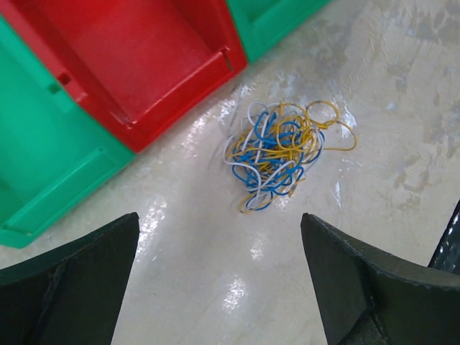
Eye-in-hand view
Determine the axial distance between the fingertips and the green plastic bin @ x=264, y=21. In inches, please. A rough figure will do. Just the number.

6

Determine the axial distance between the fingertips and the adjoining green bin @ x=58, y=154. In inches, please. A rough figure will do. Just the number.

4

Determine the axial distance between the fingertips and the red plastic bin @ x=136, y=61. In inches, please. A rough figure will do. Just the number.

7

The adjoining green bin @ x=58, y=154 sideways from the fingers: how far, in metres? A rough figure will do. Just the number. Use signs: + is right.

-0.15

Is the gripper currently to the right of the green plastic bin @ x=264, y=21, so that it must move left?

No.

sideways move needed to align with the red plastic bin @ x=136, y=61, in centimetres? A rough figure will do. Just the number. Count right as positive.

-8

